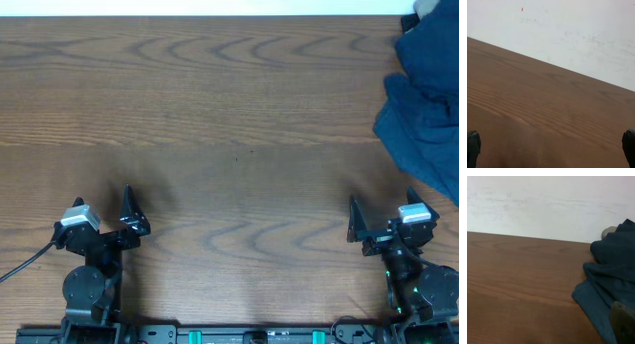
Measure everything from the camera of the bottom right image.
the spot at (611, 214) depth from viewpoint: 557 mm.
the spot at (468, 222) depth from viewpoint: 605 mm.
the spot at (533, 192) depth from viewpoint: 535 mm.
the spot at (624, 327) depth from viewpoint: 84 mm.
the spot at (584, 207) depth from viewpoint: 551 mm.
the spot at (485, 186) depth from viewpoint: 533 mm.
